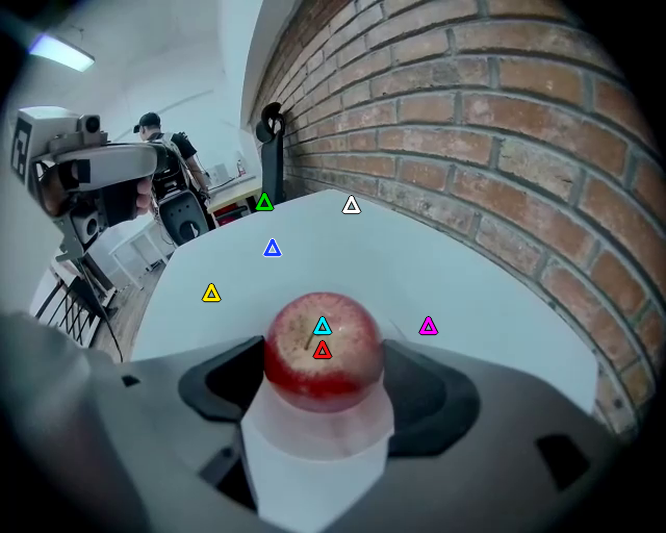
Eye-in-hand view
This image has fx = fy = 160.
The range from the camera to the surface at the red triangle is 5.5 cm.
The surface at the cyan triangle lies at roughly 6.3 cm from the camera.
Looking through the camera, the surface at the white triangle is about 42.5 cm away.
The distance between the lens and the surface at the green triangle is 91.1 cm.
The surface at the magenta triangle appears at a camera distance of 15.1 cm.
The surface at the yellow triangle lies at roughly 23.6 cm from the camera.
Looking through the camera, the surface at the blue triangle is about 31.2 cm away.
